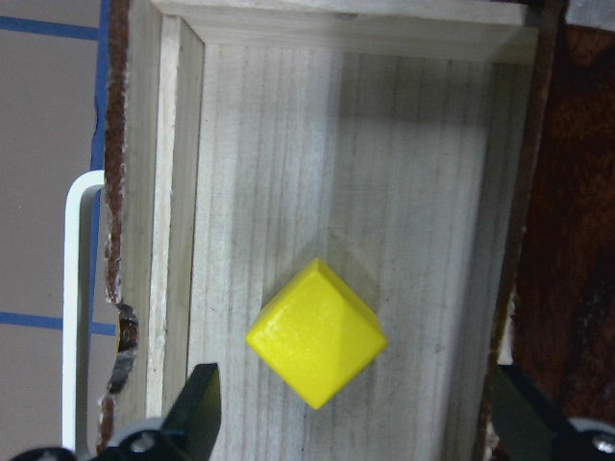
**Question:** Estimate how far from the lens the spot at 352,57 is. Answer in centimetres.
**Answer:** 24.7 cm

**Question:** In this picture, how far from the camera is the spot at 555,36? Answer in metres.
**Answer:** 0.167 m

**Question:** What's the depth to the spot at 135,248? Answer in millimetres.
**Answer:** 202 mm

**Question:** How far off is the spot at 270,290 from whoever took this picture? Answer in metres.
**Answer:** 0.259 m

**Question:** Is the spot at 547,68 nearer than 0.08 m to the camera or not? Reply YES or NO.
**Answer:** NO

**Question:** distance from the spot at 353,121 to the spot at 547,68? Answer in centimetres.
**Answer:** 10.6 cm

